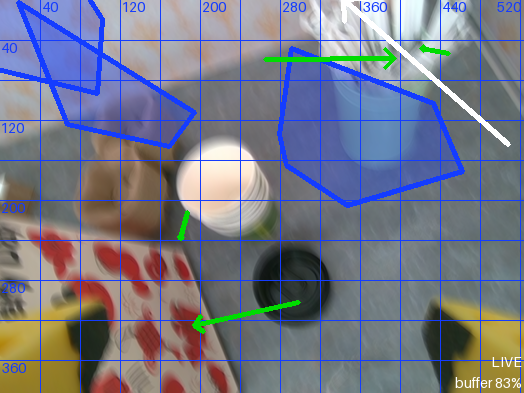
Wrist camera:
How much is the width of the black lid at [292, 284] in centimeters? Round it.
9
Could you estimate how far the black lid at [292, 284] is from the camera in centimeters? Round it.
39
